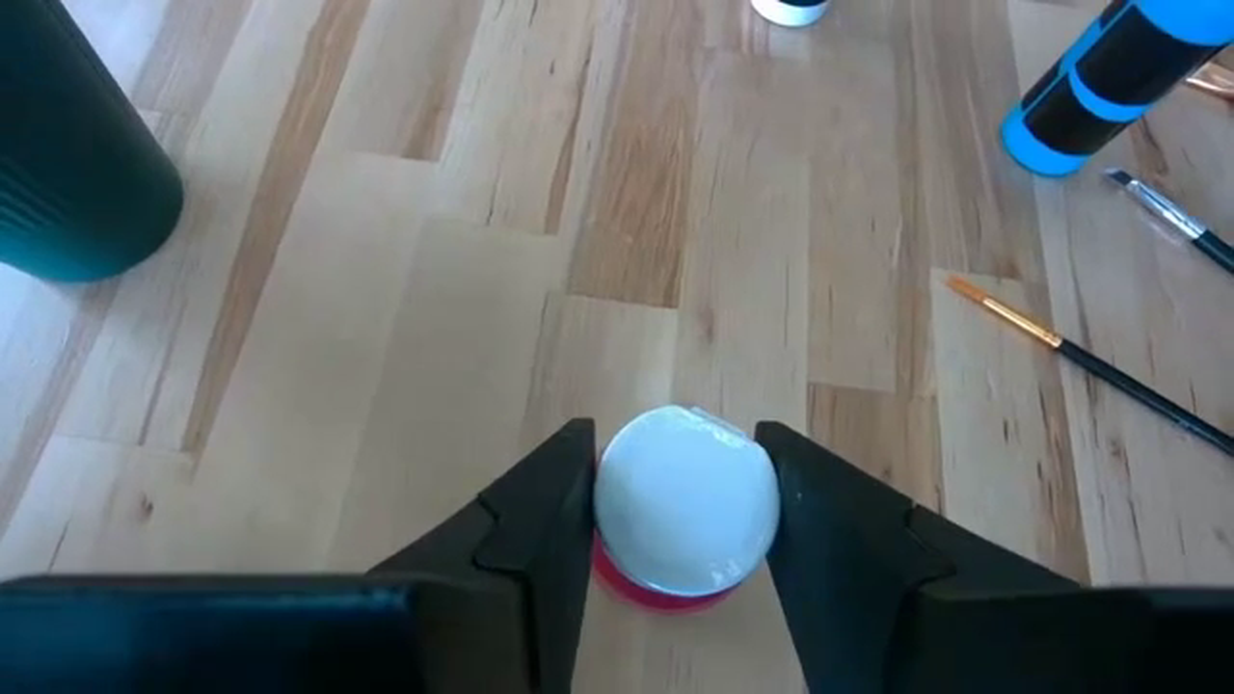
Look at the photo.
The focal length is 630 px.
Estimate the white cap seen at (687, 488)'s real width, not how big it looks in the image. about 26 millimetres
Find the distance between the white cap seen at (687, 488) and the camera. about 86 millimetres
